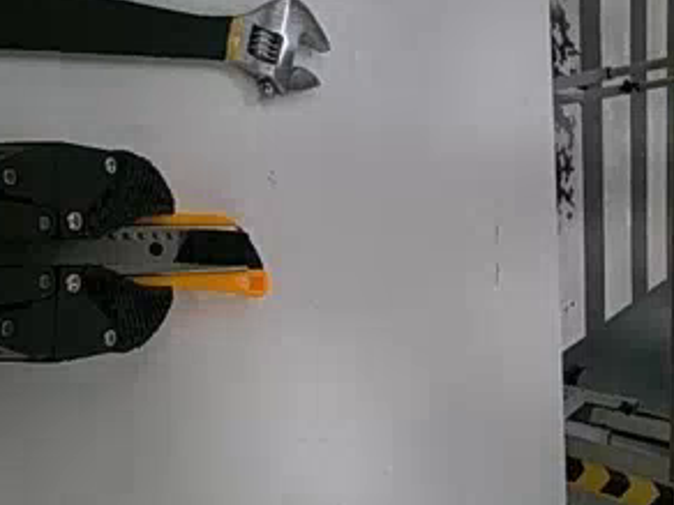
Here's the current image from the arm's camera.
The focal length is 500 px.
Of the orange-edged knife at (225,252) and the wrench at (271,47), the one farther from the camera is the wrench.
A straight line from the wrench at (271,47) to point (178,487) would be 9 inches long.
The Euclidean distance from point (382,460) to the orange-edged knife at (225,252) measures 9 inches.
From where the picture was taken, point (178,487) is about 9 inches away.
Point (437,383) is farther from the camera than point (206,169) by 6 inches.
Point (601,501) is at a depth of 87 inches.
The distance between the lens and point (647,111) is 139 inches.
